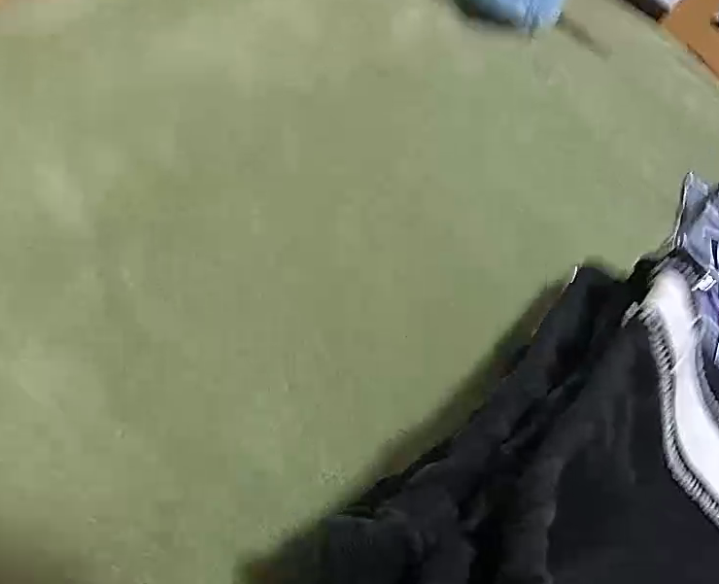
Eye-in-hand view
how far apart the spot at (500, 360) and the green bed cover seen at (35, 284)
Close to 0.140 m.

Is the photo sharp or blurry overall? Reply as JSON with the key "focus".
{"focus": "blurry"}

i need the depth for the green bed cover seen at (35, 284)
0.129 m or so.

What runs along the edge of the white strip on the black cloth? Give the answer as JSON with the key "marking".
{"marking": "visible stitching"}

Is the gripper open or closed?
Can't tell, no gripper is visible.

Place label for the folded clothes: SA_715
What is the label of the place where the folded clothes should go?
The folded clothes should go to SA_715.

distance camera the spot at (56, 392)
The spot at (56, 392) sits about 0.116 m away.

